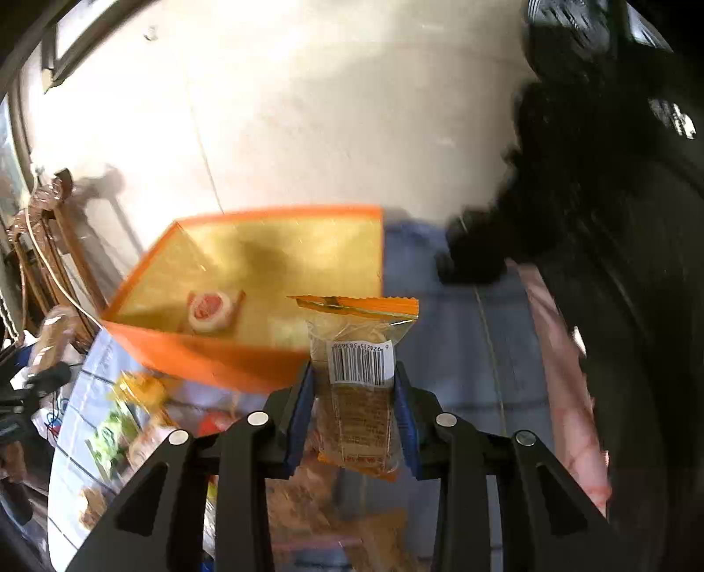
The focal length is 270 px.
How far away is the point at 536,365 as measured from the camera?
28.0cm

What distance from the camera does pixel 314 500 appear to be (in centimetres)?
17.8

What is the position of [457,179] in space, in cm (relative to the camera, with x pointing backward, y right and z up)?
(-35.1, 15.5, 17.5)

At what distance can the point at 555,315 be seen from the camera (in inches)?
12.25

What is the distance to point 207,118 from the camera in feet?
0.99

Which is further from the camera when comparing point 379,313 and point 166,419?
point 166,419

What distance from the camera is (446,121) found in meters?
0.29

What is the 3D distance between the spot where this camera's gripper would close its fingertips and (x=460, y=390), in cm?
19.9

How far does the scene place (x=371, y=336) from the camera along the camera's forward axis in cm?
10.7

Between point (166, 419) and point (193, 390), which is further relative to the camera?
point (193, 390)

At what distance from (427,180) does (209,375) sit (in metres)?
0.38

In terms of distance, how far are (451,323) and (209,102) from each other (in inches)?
18.58

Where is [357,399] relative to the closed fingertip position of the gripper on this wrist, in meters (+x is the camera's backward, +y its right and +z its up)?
(0.026, 0.001, -0.004)

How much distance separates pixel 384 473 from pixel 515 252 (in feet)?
1.11

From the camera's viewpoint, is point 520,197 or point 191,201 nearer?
point 520,197

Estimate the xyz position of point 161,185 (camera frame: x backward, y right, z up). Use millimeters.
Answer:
(-388, -359, 214)

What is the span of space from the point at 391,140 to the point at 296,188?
0.16 metres

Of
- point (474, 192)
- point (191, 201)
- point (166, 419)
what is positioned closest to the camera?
point (166, 419)

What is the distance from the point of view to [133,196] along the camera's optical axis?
401mm

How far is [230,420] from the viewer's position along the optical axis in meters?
0.26

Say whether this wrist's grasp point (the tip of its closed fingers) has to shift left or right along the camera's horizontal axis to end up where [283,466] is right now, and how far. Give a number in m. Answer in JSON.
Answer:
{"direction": "left", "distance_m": 0.019}

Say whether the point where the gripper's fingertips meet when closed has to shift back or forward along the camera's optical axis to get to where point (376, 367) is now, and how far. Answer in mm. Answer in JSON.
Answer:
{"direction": "back", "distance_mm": 25}

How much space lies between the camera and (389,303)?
0.11 m

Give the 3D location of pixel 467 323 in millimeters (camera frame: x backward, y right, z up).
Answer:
(-335, 153, -33)

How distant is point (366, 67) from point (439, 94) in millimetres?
100

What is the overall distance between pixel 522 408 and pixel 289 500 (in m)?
0.26

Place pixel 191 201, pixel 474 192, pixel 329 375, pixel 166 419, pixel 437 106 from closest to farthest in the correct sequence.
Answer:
pixel 329 375, pixel 166 419, pixel 437 106, pixel 474 192, pixel 191 201
